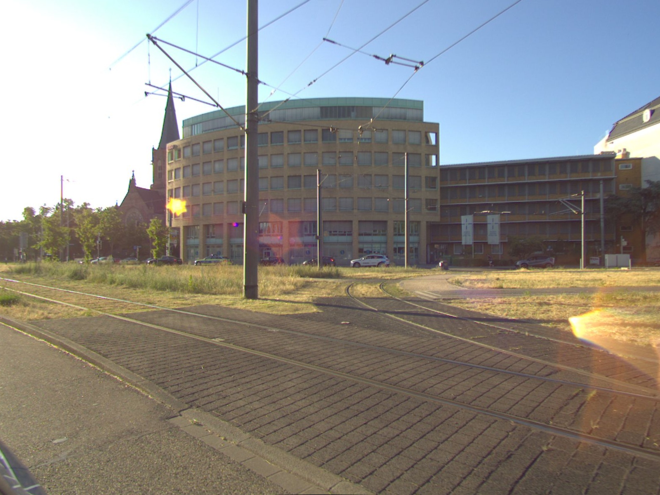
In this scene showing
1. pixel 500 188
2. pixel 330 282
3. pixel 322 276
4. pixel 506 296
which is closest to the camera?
pixel 506 296

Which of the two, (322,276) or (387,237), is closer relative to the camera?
(322,276)

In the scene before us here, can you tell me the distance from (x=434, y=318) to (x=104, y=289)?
15539mm

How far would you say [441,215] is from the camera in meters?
70.9

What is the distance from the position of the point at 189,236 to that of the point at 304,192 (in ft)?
79.4

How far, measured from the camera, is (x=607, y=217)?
63.2 metres

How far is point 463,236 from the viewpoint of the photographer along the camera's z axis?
229 feet

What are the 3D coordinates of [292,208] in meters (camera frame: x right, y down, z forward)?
(-5.96, -6.03, 64.83)

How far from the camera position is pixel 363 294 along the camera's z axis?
15.7 m

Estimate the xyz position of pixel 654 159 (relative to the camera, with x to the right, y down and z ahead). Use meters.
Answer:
(47.16, -12.40, 60.28)

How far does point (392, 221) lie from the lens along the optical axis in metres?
64.5

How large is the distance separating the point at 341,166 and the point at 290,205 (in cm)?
1007

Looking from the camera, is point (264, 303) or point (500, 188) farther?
point (500, 188)

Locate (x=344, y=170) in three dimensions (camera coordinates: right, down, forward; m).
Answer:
(2.27, -11.72, 64.03)

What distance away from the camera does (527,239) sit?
56139mm

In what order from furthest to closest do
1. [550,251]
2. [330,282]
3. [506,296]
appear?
[550,251] > [330,282] > [506,296]

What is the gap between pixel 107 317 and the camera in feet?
32.4

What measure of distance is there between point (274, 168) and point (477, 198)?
111 ft

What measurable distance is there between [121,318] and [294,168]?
56.7m

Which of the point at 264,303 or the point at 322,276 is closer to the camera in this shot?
the point at 264,303

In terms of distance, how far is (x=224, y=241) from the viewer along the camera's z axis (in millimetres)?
68236

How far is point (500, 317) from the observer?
931 centimetres

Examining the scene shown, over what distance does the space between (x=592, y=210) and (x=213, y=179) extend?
207 ft
